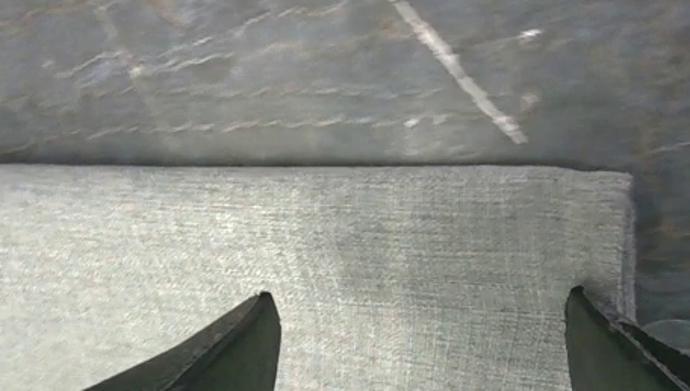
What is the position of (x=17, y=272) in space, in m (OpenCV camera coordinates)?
(-0.110, 0.026, 0.235)

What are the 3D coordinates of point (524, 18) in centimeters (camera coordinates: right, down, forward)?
(4.0, -3.9, 14.5)

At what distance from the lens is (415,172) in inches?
6.38

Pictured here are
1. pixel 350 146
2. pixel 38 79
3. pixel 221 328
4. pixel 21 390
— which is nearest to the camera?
pixel 221 328

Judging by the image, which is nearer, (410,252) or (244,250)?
(410,252)

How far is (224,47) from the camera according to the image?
186 millimetres

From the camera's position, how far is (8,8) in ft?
0.740

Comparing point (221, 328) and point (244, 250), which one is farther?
point (244, 250)

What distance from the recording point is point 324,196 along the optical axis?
174 mm

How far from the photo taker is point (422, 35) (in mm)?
157

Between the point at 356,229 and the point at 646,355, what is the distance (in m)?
0.088

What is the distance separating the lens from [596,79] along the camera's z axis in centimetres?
13.9

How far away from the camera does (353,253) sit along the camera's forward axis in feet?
0.565

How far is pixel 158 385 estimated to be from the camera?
9.4 cm

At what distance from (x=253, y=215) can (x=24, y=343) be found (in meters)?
0.114

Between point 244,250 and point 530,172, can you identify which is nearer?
point 530,172

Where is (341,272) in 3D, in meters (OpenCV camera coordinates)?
(0.000, 0.020, 0.175)

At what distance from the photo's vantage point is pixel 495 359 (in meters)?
0.158

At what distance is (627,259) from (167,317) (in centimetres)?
13.7

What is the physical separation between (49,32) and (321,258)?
115 mm

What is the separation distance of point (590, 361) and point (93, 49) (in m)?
0.170

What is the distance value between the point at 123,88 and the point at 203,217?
48mm

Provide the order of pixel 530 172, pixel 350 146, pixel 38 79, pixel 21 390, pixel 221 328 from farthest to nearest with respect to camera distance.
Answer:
pixel 21 390 > pixel 38 79 > pixel 350 146 > pixel 530 172 > pixel 221 328
